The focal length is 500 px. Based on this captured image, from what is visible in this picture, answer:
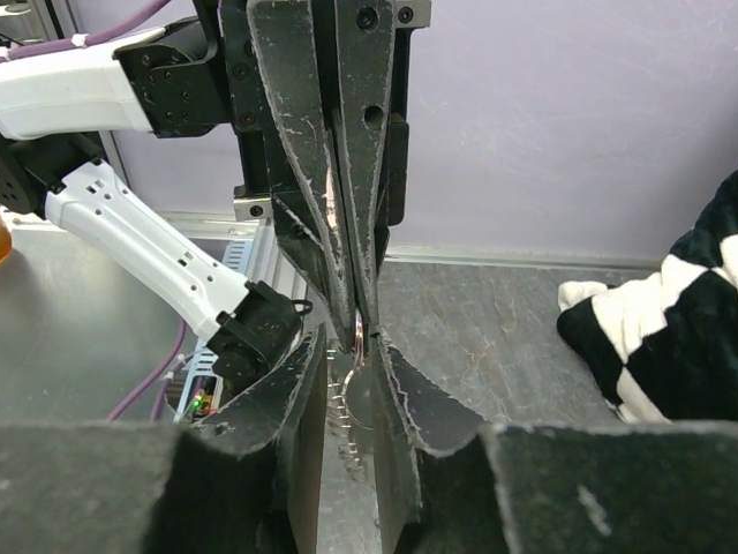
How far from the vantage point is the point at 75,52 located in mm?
322

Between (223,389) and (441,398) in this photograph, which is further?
(223,389)

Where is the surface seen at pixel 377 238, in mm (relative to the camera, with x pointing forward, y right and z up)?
(212, 3, 16)

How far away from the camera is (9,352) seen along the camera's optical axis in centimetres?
59.0

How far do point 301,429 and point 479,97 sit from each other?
25.48 inches

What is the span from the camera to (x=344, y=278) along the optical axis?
0.168m

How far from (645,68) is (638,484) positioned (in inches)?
28.70

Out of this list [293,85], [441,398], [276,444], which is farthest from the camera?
[293,85]

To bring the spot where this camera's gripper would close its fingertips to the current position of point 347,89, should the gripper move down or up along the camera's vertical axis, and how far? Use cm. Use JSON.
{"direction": "up", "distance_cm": 8.3}

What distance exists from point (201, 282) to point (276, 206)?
0.923 feet

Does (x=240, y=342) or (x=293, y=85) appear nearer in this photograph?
(x=293, y=85)

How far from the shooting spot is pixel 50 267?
692mm

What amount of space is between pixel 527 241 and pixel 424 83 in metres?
0.329

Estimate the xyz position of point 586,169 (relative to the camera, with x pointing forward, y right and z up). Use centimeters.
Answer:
(72.9, 31.4, 15.6)

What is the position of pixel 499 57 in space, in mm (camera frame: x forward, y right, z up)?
(616, 160, 270)

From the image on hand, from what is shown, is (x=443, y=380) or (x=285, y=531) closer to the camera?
(x=285, y=531)

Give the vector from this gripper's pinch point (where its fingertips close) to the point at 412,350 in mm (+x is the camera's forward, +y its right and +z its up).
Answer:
(488, 61, -76)

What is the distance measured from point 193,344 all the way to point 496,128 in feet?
1.615

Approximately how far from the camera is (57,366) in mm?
582

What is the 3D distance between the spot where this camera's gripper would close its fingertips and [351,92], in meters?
0.085

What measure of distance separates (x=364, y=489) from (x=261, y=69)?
448mm

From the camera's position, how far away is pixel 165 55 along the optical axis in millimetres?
278

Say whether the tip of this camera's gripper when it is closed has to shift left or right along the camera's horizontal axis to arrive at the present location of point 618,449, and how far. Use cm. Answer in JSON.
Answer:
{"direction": "right", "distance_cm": 2.3}

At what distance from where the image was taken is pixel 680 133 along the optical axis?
686mm

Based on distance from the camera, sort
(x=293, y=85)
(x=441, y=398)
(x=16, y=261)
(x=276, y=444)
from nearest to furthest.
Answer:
(x=276, y=444) → (x=441, y=398) → (x=293, y=85) → (x=16, y=261)

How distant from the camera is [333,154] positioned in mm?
176

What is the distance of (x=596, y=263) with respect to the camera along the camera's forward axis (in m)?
0.804
